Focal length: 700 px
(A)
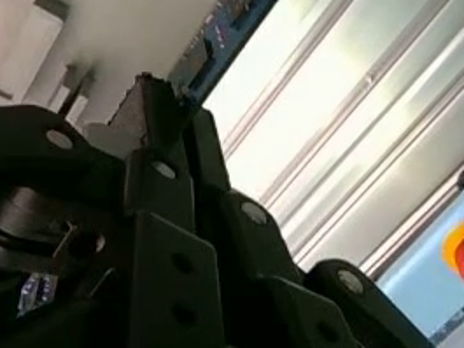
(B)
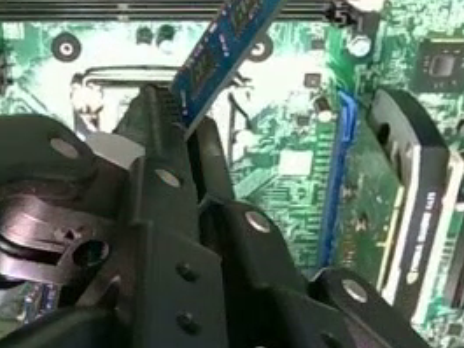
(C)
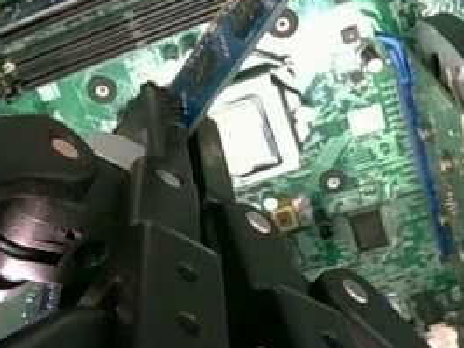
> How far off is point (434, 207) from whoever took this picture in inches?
approximately 11.9 inches
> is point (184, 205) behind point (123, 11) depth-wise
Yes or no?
no
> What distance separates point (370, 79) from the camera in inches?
approximately 11.2 inches
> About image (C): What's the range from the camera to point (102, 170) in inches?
approximately 4.9 inches
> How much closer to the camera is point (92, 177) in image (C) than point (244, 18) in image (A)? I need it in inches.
1.5 inches
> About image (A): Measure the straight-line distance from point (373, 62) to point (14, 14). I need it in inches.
approximately 7.3 inches
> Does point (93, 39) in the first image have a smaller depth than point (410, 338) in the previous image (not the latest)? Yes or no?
no
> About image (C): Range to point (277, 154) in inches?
approximately 11.5 inches
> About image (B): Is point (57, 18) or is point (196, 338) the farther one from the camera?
point (57, 18)
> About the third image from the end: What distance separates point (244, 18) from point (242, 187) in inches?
approximately 10.2 inches
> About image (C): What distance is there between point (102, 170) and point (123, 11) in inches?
approximately 5.7 inches
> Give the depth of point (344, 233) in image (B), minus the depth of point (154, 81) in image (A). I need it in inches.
5.1 inches
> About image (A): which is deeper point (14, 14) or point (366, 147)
point (366, 147)
